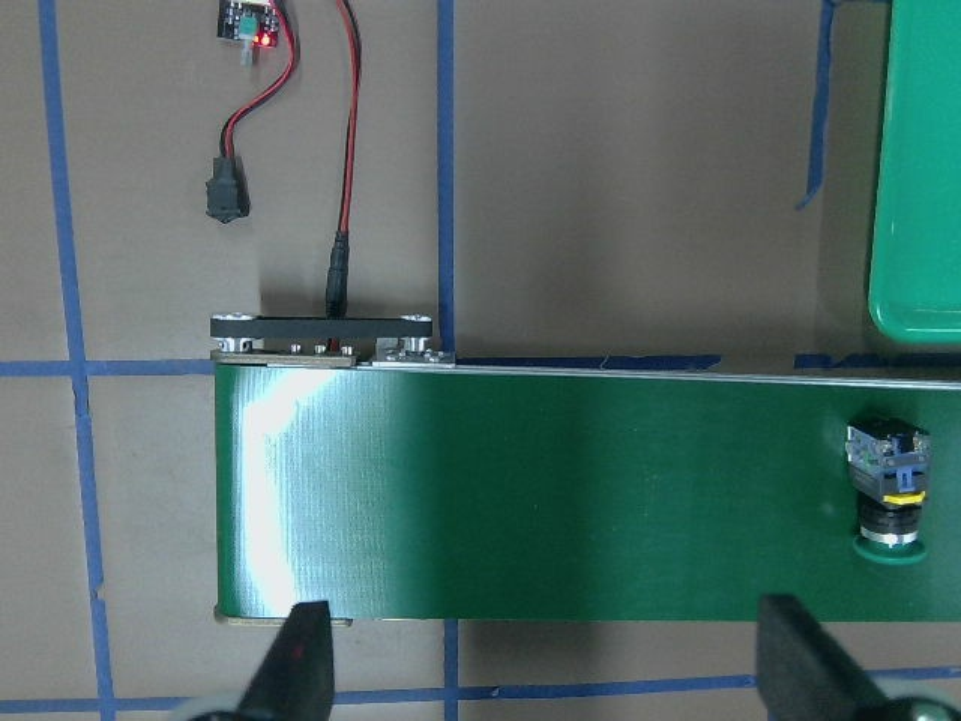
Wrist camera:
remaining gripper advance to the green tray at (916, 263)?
32.4cm.
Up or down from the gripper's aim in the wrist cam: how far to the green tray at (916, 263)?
Up: 8.9cm.
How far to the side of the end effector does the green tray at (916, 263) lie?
Right: 27.7cm.
